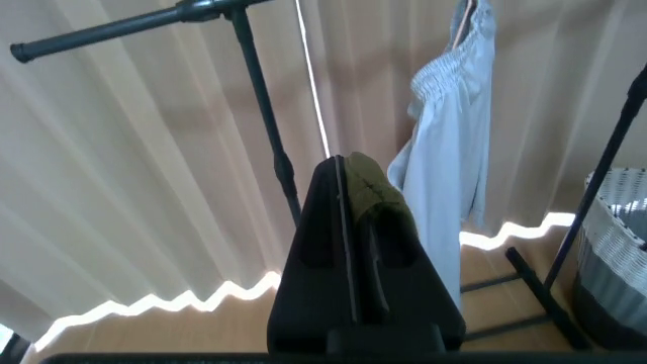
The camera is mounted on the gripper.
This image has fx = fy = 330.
distance from camera to point (236, 168)?
38.2 inches
need distance point (279, 30) to point (62, 199)
32.2 inches
I want to know how far point (279, 30) is from the camera.
28.8 inches
For my depth test, please say which of point (182, 87) and point (62, 199) is the farther object.
point (62, 199)
Point (259, 283) is how far from the camera?
55.6 inches
